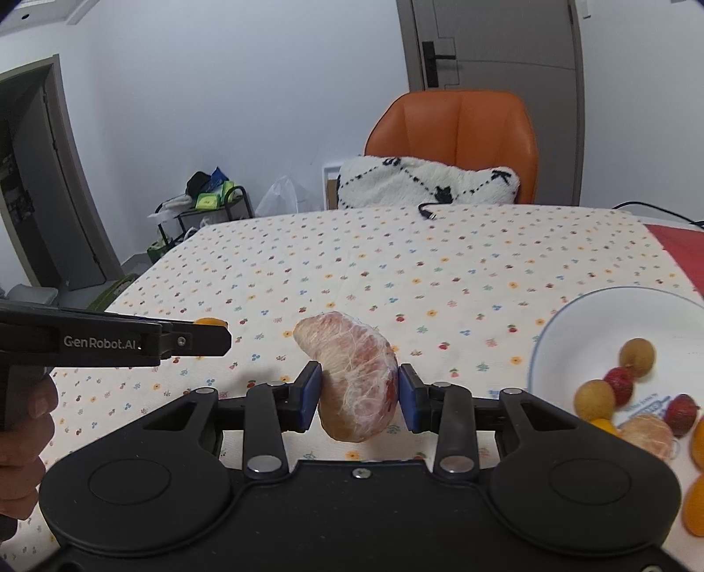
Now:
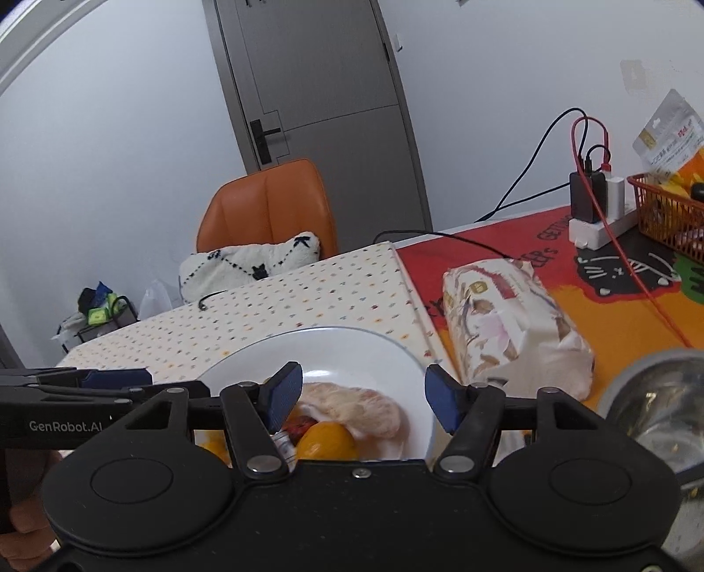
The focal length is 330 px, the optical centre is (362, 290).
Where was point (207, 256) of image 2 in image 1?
[382, 161]
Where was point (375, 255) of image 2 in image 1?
[626, 222]
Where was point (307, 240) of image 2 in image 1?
[508, 177]
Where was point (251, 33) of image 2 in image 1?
out of view
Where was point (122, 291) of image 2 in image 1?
[241, 181]
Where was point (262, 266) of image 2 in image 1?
[447, 189]
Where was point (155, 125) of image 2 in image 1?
[313, 21]
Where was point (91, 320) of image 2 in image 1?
[199, 204]
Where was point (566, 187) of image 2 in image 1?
out of view
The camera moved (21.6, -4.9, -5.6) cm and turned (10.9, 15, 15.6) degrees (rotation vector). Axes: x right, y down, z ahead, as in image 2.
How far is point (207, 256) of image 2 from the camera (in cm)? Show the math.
In image 1: (382, 161)
Lens distortion: too large to triangulate
Depth ≈ 86.1 cm
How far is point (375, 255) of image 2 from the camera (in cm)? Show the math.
In image 1: (626, 222)
Lens distortion: too large to triangulate
Depth ≈ 49.4 cm
